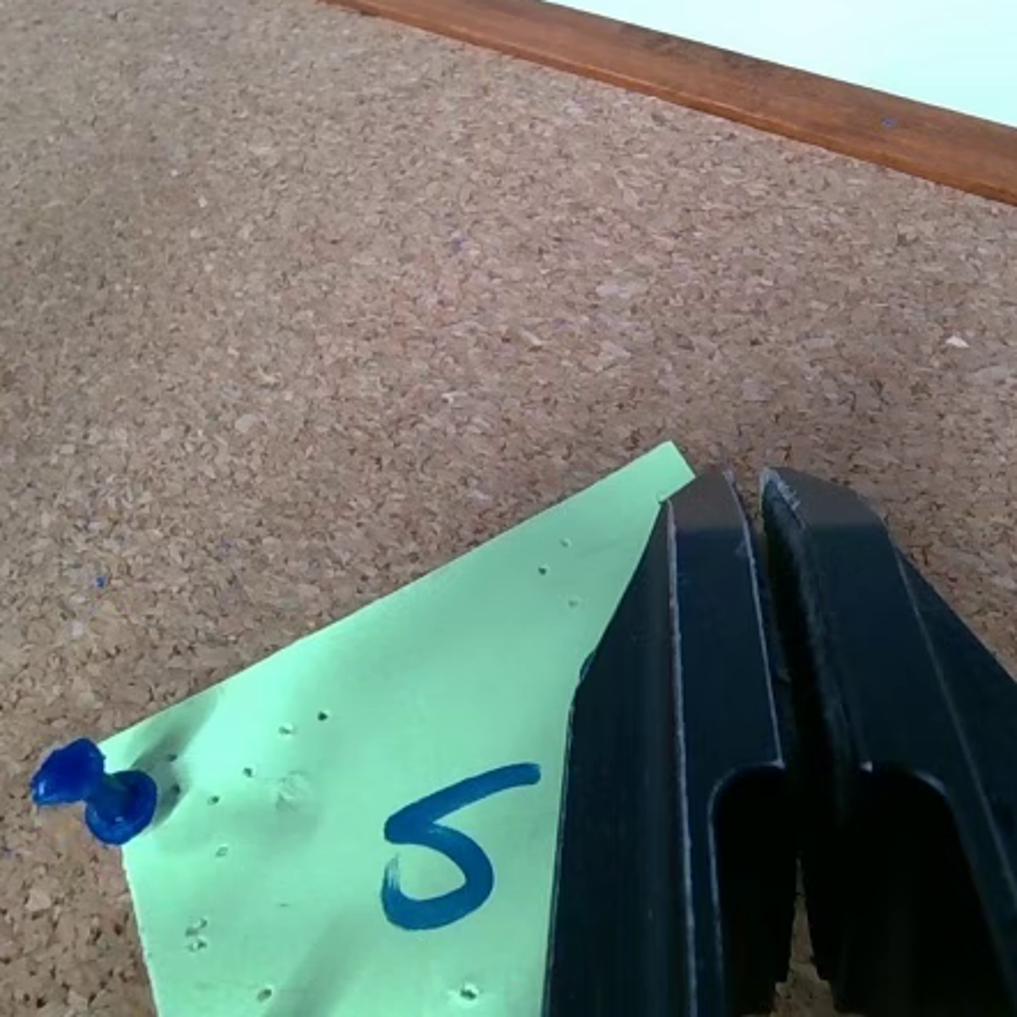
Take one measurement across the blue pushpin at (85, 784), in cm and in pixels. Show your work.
Physical size ≈ 1.3 cm
Endpoints: (45, 761), (150, 822)
Size in the image = √((150 − 45)² + (822 − 761)²) = 121 px
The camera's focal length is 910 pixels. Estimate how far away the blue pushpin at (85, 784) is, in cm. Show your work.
Depth = focal length × physical size ÷ size in the image = 910 × 1.3 ÷ 121 = 9.8 cm
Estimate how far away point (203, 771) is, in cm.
10.2
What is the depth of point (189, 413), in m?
0.134
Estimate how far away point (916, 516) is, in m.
0.118
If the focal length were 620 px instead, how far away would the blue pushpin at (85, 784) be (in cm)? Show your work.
Depth = focal length × physical size ÷ size in the image = 620 × 1.3 ÷ 121 = 6.7 cm
